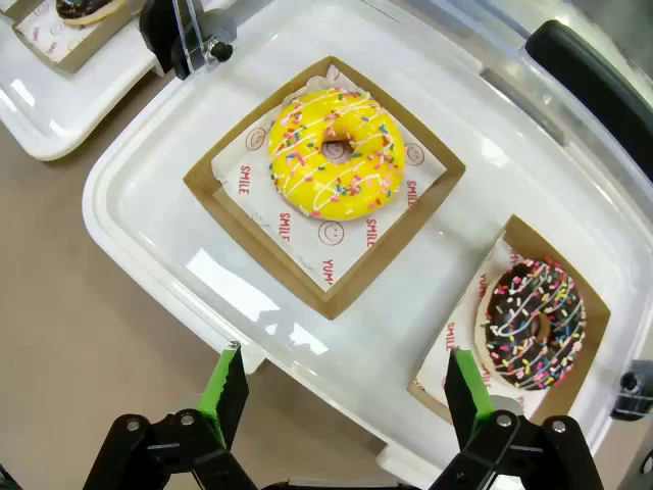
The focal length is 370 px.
**how far between the sprinkled donut near (529, 331) and the yellow donut near (328, 189)
1. 16.0 cm
2. 4.1 cm
3. 8.1 cm
4. 2.1 cm**
1.

**What width must the gripper clear to close on the yellow donut near (328, 189)?
1. 8.9 cm
2. 2.6 cm
3. 1.4 cm
4. 4.8 cm**
1.

